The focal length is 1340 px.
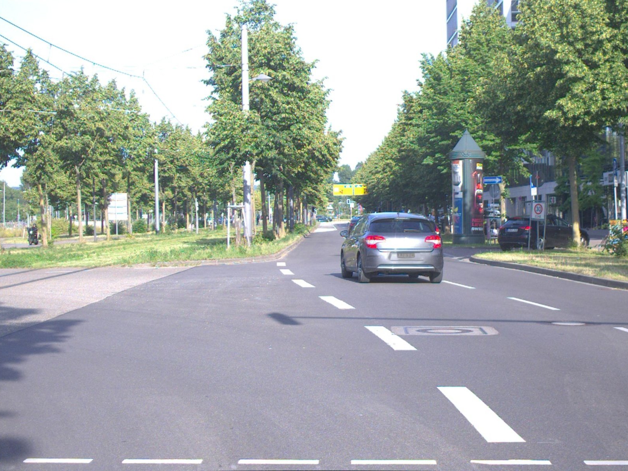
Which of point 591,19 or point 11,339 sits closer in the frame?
point 11,339

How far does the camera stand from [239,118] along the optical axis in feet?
157

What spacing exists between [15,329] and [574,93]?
2322cm

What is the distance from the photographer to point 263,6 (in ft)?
193

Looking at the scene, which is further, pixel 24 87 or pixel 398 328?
pixel 24 87

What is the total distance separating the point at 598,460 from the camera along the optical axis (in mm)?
8268

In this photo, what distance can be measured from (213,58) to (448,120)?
43.6 feet

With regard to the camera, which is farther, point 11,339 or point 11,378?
point 11,339

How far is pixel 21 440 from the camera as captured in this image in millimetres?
9124

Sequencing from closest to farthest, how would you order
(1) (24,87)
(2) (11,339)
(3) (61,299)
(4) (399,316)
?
1. (2) (11,339)
2. (4) (399,316)
3. (3) (61,299)
4. (1) (24,87)

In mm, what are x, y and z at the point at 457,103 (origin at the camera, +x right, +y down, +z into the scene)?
(7007, -6425, 65887)

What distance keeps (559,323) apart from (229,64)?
40677 millimetres

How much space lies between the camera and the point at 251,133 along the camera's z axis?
157 ft

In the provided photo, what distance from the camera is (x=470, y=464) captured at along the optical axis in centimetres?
826

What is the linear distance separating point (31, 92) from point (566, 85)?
88.3ft

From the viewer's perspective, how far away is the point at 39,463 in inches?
324

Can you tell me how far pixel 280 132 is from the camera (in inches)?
2260

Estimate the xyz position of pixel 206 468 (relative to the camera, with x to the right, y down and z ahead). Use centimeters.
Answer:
(-64, 138, 803)

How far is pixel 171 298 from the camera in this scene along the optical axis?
75.7 feet

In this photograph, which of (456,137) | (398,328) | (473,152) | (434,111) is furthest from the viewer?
(434,111)

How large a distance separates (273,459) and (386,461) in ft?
2.32

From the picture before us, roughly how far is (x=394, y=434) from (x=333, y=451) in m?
0.81

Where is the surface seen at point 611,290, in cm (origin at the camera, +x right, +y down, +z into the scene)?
(575, 106, 2595)
